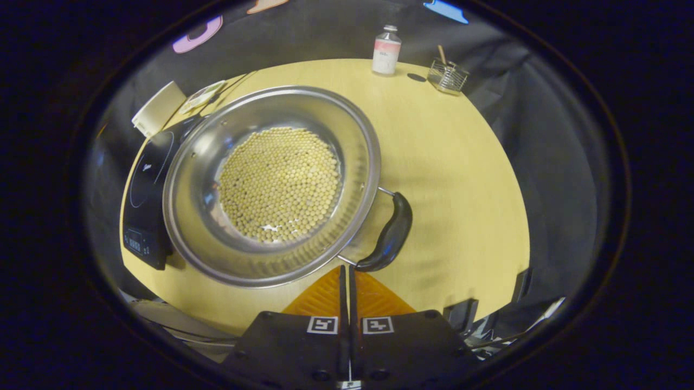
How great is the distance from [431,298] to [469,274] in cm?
7.0

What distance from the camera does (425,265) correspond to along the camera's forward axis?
18.7cm

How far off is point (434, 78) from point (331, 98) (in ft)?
1.14

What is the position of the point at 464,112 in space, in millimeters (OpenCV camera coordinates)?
(281, -236, 297)

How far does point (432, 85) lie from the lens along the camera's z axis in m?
0.33

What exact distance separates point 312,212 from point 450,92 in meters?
0.46

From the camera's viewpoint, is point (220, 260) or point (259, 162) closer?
point (220, 260)

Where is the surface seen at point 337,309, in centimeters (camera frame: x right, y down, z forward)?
(-0.6, 7.0, 7.8)

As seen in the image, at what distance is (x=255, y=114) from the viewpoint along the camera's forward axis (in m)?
0.21

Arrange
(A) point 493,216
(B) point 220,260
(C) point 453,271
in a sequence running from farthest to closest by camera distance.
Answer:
1. (A) point 493,216
2. (C) point 453,271
3. (B) point 220,260

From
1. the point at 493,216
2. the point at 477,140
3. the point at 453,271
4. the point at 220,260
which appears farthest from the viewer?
the point at 477,140

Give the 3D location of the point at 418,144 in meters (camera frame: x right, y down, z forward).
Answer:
(0.116, -0.101, 0.253)

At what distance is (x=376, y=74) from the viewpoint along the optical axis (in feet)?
1.09

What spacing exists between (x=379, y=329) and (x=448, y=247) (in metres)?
0.18

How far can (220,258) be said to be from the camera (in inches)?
6.02

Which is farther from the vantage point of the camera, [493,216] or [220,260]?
[493,216]

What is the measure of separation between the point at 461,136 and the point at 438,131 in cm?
5.7

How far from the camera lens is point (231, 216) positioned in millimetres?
201

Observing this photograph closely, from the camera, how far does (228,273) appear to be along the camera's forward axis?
0.13 meters

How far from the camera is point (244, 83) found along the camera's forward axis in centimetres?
33.7

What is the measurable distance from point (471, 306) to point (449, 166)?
246mm

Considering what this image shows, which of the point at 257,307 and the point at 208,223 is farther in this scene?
the point at 208,223

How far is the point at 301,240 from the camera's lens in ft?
0.64
